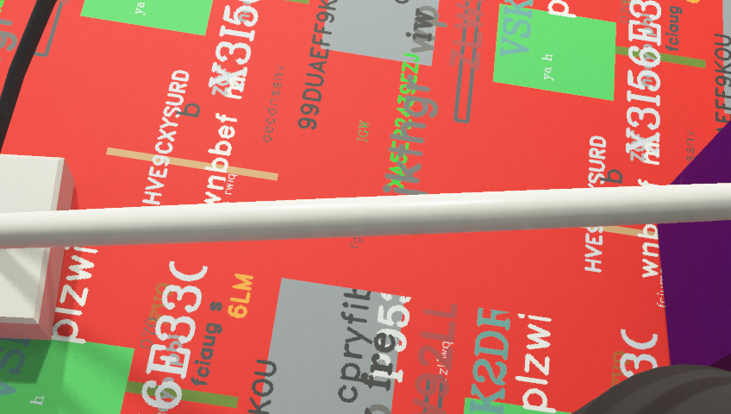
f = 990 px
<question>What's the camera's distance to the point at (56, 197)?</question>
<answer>Around 43cm.</answer>
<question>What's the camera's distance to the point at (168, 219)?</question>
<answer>Around 22cm.</answer>
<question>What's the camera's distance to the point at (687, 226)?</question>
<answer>Around 44cm.</answer>
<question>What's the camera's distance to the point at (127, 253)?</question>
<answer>Around 45cm.</answer>
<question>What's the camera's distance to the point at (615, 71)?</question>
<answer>Around 51cm.</answer>
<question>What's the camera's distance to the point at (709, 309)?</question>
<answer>Around 41cm.</answer>
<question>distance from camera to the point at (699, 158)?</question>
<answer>Around 43cm.</answer>
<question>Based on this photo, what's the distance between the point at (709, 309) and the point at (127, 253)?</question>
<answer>Around 26cm.</answer>
